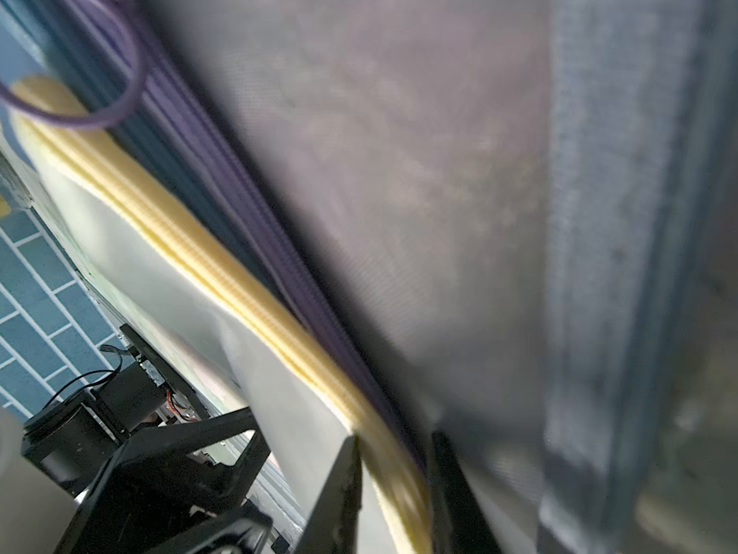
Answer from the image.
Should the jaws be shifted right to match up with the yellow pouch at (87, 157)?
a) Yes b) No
b) No
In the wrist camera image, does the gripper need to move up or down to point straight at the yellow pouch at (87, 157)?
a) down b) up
b) up
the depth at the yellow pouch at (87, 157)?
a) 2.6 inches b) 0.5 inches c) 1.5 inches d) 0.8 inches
a) 2.6 inches
